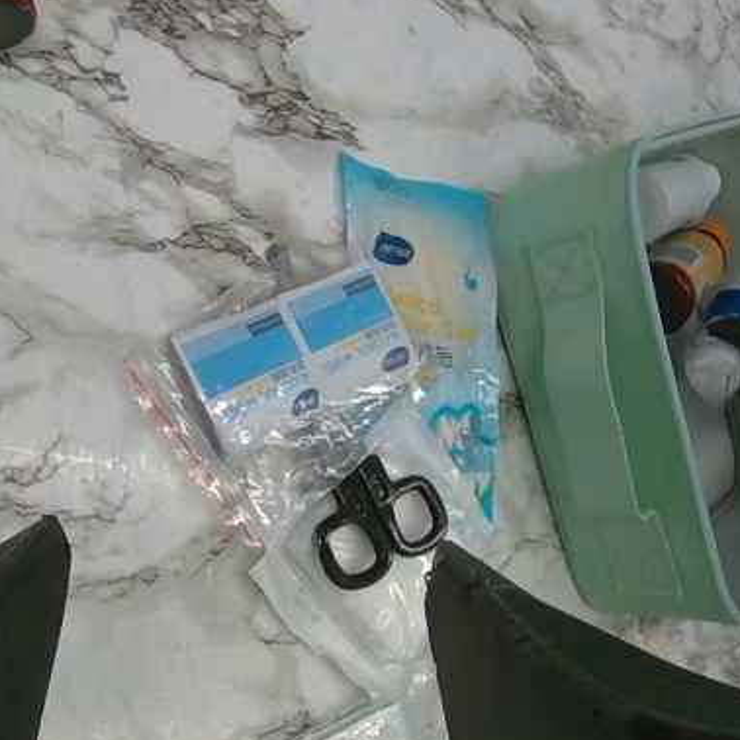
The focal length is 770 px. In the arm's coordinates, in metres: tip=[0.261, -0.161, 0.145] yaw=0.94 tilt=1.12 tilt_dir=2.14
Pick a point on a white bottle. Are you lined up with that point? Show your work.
White bottle: pixel (680, 188)
Going straight down, the gripper lands at: (15, 560)
Gap right in the picture ~ 0.353 m
Gap up in the picture ~ 0.208 m
Picture right, in the arm's axes = (cos(yaw), sin(yaw)) = (cos(0.94), sin(0.94)) = (0.590, 0.808)
Picture up, in the arm's axes = (-sin(yaw), cos(yaw)) = (-0.808, 0.590)
Move = gap right * picture right + gap up * picture up = 0.353 * (0.590, 0.808) + 0.208 * (-0.808, 0.590) = (0.040, 0.408) m
Goal = tip + move = (0.261, -0.161) + (0.040, 0.408) = (0.301, 0.247) m
Distance to move = sqrt(0.040**2 + 0.408**2) = 0.410 m
Lined up (within 0.02 m)? 0.410 >= 0.02, so no
